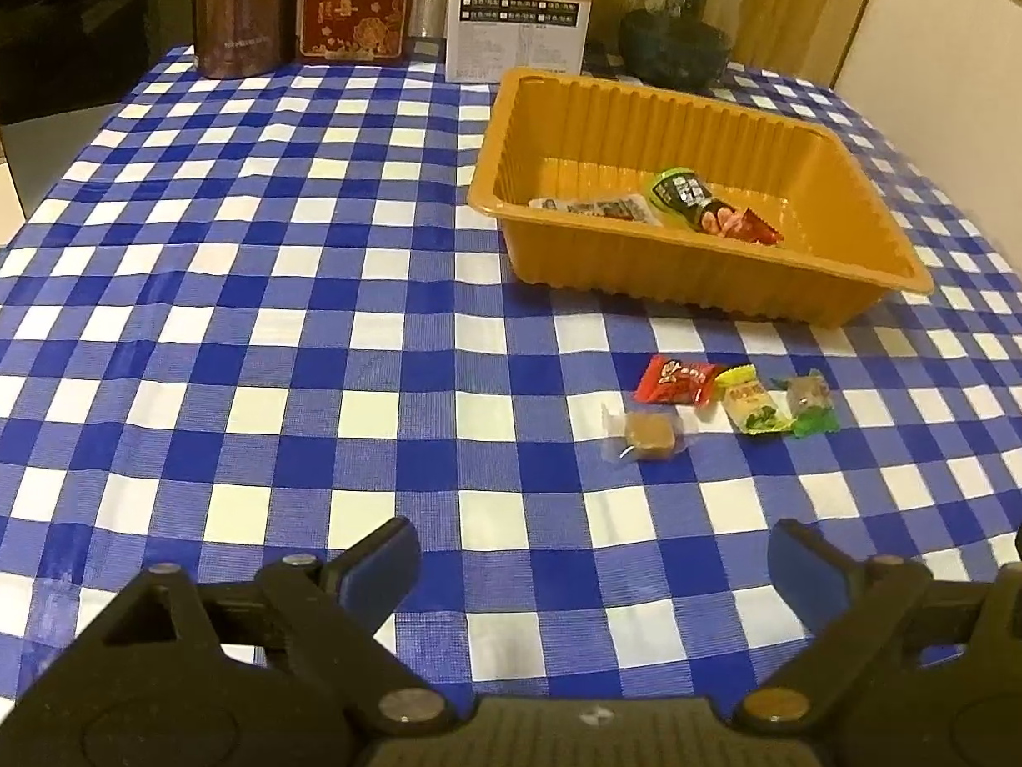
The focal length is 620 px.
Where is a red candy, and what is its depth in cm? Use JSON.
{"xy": [668, 380], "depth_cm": 30.9}
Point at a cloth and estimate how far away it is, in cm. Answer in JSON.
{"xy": [257, 335], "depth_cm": 29.0}
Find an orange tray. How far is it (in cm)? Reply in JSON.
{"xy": [562, 136], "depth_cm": 45.4}
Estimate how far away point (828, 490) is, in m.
0.294
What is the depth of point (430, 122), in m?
0.478
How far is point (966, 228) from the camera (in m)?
0.547
